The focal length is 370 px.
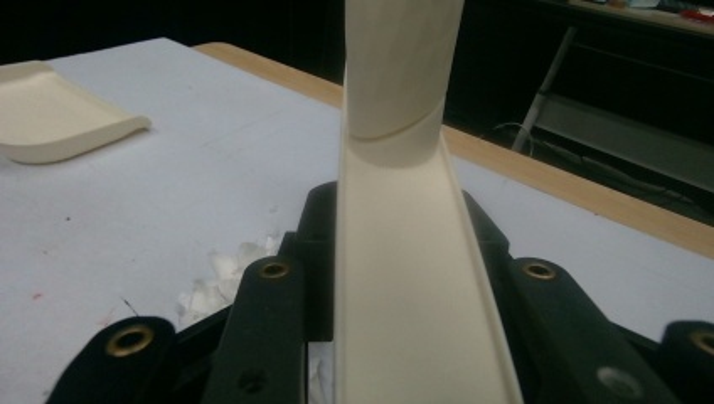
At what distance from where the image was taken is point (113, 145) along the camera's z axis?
1.023ft

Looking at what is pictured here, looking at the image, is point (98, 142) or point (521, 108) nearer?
point (98, 142)

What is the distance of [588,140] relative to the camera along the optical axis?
4.754 ft

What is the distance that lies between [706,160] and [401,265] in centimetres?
171.2

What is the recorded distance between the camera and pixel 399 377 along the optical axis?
6.0 centimetres

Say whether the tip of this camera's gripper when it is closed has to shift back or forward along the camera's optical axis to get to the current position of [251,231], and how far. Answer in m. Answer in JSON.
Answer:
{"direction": "forward", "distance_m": 0.141}

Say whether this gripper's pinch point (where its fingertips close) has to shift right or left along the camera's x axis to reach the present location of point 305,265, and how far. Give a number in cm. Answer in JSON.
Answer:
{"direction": "left", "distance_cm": 2.0}

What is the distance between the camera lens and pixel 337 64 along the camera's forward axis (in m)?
1.528

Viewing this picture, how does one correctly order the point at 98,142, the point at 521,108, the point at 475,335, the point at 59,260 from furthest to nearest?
the point at 521,108, the point at 98,142, the point at 59,260, the point at 475,335

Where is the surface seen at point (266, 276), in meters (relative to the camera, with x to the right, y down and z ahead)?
(-0.017, 0.015, 0.071)

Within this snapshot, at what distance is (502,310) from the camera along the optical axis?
0.072 m

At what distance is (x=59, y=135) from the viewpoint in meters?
0.312

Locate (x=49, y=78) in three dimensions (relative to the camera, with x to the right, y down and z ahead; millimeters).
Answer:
(-327, -132, 387)

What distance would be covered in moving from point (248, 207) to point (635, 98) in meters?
1.530

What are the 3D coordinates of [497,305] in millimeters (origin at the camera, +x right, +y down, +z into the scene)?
(28, 21, 73)

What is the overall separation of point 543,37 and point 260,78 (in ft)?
4.360

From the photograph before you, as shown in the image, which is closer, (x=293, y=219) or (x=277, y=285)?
(x=277, y=285)

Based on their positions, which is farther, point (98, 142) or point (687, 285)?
point (98, 142)

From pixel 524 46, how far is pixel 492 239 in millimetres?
1632

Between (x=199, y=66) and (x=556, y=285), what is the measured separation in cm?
50.4

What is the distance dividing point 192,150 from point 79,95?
15.7 cm

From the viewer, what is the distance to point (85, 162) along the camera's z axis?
0.946 feet

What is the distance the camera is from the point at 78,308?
0.193 meters

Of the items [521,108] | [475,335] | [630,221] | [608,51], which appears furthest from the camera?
[521,108]

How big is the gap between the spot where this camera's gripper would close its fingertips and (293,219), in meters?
0.165

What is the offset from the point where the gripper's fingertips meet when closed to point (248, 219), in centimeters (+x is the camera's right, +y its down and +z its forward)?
(-8.6, 0.6, 15.0)

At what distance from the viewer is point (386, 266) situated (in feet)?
0.251
